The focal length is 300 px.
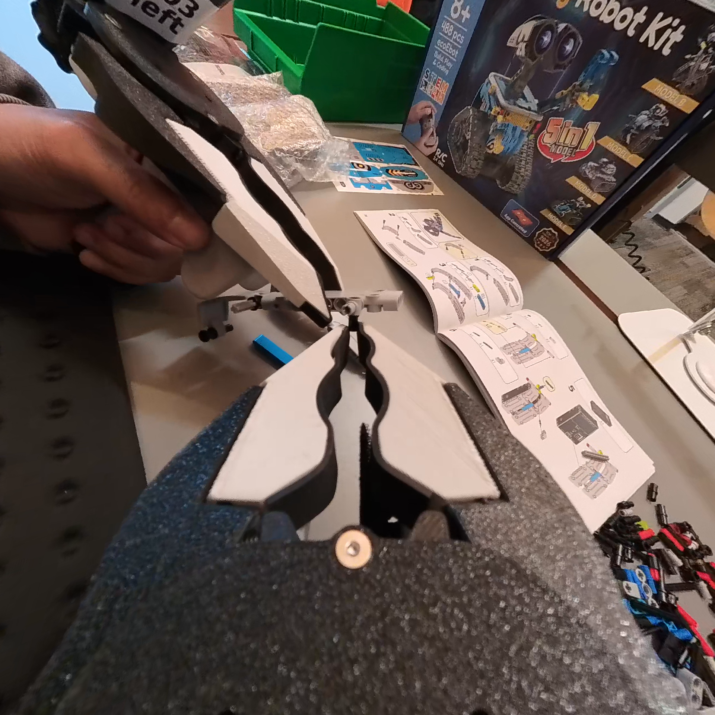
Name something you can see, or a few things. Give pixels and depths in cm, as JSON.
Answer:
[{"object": "kit box", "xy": [561, 116], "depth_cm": 33.6}, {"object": "panel", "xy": [381, 299], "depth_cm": 14.4}, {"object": "blue beam", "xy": [270, 350], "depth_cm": 21.5}, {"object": "green bin", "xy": [348, 66], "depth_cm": 39.6}]

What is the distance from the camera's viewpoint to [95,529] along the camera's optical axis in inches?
5.17

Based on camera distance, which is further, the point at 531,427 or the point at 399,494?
the point at 531,427

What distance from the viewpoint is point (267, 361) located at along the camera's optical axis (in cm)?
21.7

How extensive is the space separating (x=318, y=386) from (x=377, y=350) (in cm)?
2.9

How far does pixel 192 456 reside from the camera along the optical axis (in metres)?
0.072

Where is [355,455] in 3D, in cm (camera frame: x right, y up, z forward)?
(-0.1, -6.5, 19.9)

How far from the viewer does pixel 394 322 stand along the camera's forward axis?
0.274 meters

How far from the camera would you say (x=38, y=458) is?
0.137 metres

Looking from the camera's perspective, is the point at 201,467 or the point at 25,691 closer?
the point at 201,467

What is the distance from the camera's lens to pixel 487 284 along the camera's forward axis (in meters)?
0.310

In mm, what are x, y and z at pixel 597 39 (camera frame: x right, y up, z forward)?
(232, 308, 290)

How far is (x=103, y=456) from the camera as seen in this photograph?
0.483ft

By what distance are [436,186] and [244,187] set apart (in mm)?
385

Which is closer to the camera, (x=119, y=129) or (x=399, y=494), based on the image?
(x=399, y=494)

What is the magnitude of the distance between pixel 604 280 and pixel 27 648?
0.610m

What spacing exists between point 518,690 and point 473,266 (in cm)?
33.4

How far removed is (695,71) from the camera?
10.08 inches
